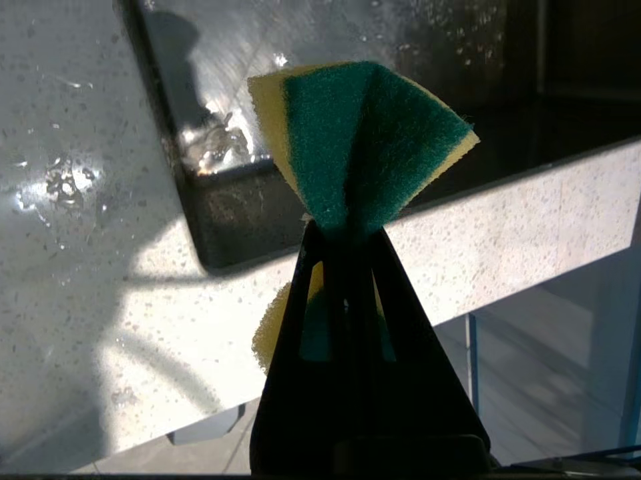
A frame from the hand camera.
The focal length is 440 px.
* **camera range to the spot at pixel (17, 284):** 231 mm
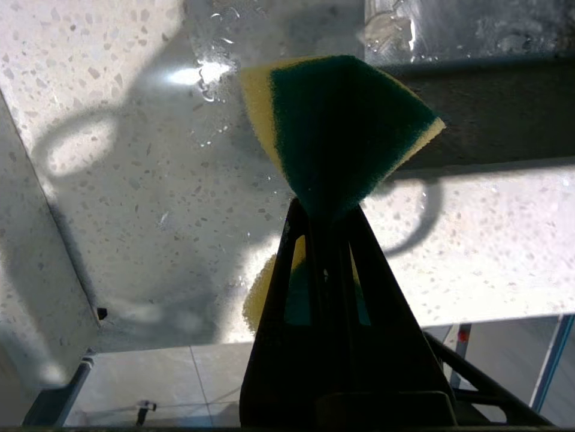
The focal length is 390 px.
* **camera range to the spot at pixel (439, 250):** 212 mm
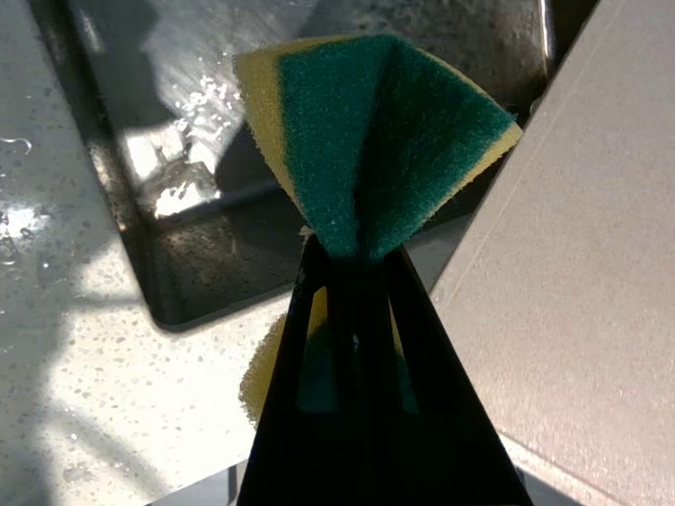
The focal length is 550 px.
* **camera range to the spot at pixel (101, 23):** 451 mm
